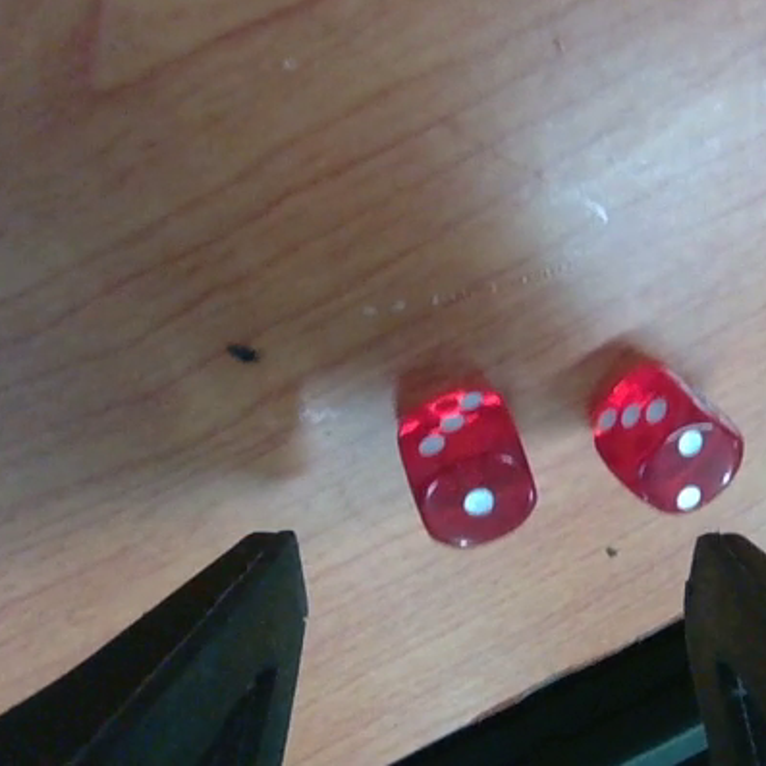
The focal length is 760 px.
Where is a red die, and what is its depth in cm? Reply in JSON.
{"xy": [674, 448], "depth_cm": 10.3}
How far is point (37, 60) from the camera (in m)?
0.080
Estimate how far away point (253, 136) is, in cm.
8.8
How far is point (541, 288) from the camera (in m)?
0.106
